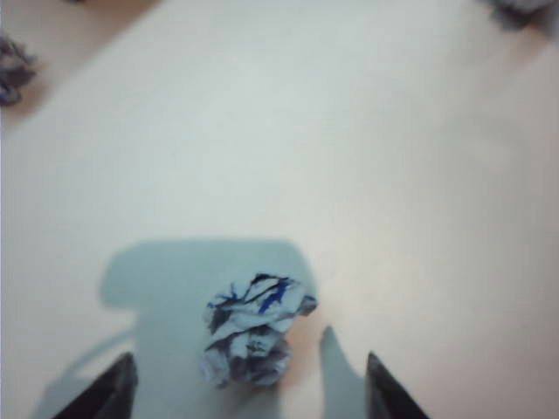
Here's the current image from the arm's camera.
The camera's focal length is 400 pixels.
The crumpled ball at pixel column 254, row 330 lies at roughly 5.2in from the camera.
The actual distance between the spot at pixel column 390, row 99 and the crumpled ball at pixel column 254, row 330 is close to 4.6in.
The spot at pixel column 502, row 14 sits 7.4in from the camera.
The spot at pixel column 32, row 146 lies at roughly 7.2in from the camera.
